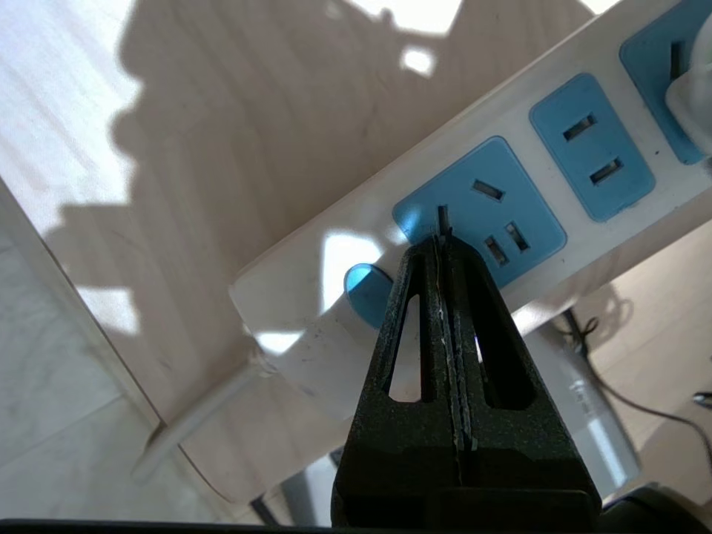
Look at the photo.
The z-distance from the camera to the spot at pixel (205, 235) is 6.3 inches.
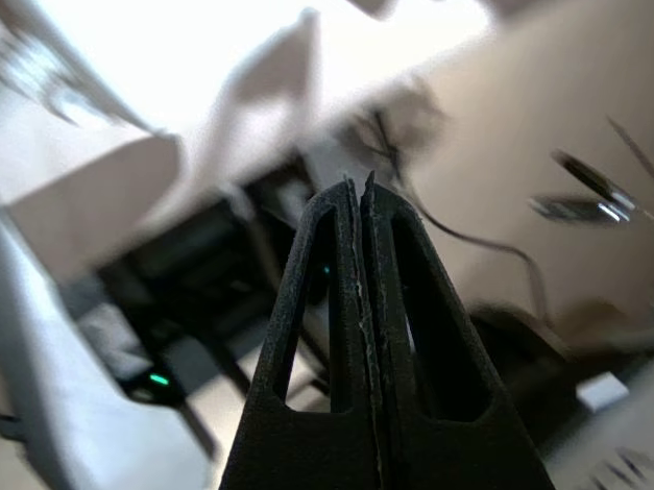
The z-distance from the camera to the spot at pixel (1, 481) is 40.7 inches.
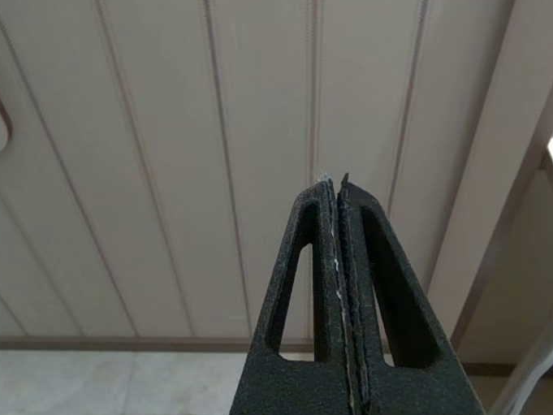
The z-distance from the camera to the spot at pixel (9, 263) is 40.1 inches.
